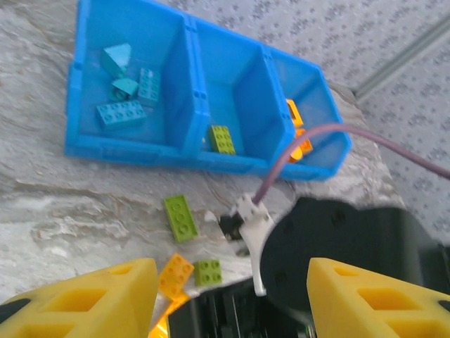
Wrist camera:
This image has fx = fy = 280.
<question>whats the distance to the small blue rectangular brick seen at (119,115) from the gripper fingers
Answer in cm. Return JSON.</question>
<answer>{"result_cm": 36.2}</answer>
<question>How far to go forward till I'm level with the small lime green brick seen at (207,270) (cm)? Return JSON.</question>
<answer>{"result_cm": 20.1}</answer>
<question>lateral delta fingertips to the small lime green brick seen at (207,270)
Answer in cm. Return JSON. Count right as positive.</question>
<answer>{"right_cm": -3.2}</answer>
